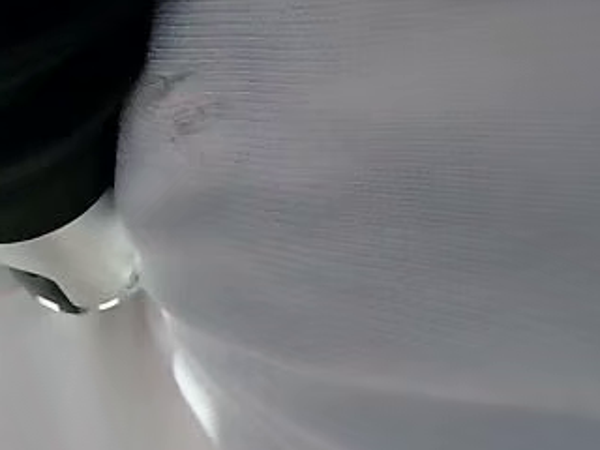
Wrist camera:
Query: 0.9 inches: is the spot at pixel (482, 27) farther than that from the camera? True or false?
Result: True.
Query: 5 inches: is the spot at pixel (497, 240) farther than that from the camera? True or false?
Result: False.
Query: 4 inches: is the spot at pixel (514, 364) farther than that from the camera? True or false?
Result: False.
Query: 1 inch: is the spot at pixel (229, 85) farther than that from the camera? True or false?
Result: True.
Query: 3 inches: is the spot at pixel (233, 167) farther than that from the camera? True or false?
Result: False.
Query: 1 inch: is the spot at pixel (450, 280) farther than that from the camera? True or false?
Result: True.
